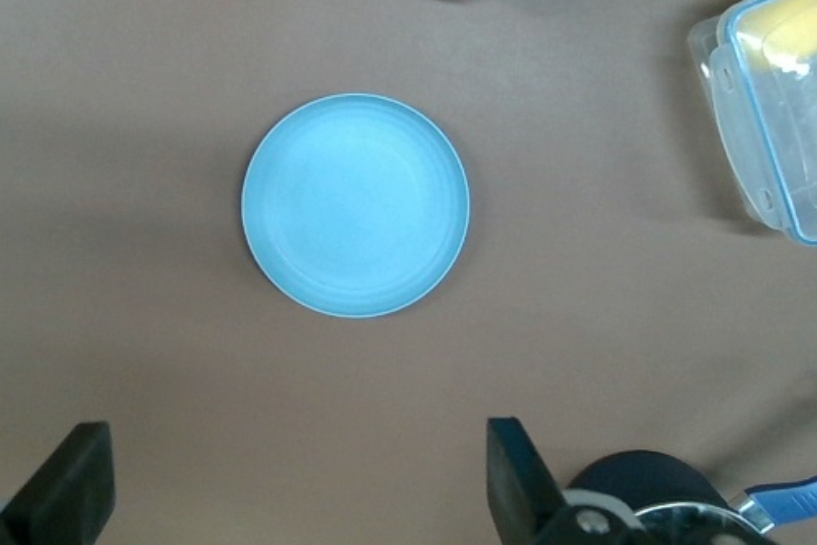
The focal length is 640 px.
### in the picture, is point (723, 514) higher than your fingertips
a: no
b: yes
a

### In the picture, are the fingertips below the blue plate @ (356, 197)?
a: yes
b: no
a

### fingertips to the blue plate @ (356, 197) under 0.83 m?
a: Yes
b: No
a

